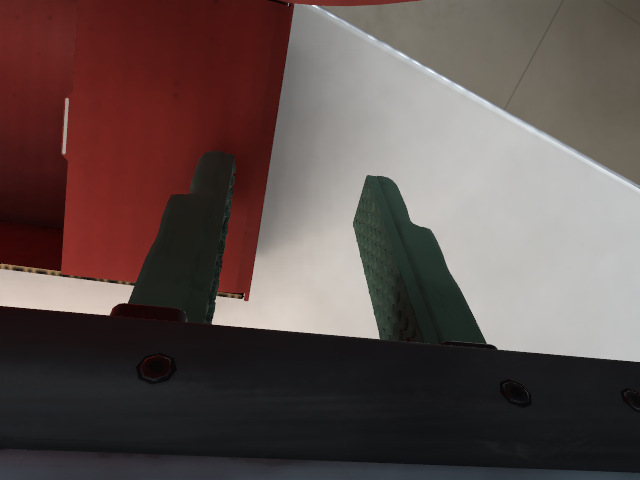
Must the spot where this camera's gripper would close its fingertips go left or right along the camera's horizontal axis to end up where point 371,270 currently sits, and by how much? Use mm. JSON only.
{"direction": "right", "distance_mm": 22}

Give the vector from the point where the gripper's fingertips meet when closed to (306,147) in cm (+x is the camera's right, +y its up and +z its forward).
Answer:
(0.1, 2.7, 6.3)

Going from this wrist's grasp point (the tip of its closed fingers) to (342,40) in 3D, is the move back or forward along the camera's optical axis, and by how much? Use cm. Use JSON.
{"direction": "forward", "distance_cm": 5.3}

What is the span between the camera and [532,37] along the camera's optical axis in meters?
1.03

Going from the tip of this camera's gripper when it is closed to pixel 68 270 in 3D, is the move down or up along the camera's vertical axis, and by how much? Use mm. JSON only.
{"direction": "down", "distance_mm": 26}

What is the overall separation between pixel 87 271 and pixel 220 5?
0.09m

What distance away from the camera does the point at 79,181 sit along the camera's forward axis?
0.14 m

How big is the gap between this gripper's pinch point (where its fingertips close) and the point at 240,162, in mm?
21

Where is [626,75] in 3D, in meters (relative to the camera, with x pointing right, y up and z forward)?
(0.726, 0.389, 1.074)

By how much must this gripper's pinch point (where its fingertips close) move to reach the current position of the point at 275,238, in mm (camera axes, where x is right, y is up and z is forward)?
(-14, -16, 71)

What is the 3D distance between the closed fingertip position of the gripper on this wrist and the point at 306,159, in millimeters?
67

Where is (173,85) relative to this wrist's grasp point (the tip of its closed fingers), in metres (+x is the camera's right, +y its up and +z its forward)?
(-0.038, 0.031, -0.012)

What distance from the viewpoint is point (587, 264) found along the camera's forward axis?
245 mm

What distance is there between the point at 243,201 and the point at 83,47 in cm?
6.4

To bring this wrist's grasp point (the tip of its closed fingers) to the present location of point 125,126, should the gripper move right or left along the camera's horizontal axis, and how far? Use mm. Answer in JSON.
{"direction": "left", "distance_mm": 52}

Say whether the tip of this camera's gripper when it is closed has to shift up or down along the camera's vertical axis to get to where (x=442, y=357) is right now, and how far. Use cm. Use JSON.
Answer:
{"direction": "down", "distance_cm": 3.4}

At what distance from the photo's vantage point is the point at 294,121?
0.692 ft

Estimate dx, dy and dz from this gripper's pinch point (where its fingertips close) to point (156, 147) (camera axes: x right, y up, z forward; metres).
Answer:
(-0.044, 0.013, -0.009)

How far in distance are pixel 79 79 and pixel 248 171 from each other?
5.6 cm

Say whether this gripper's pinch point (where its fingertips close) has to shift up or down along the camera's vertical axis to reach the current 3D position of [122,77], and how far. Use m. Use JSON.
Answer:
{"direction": "up", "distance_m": 0.032}
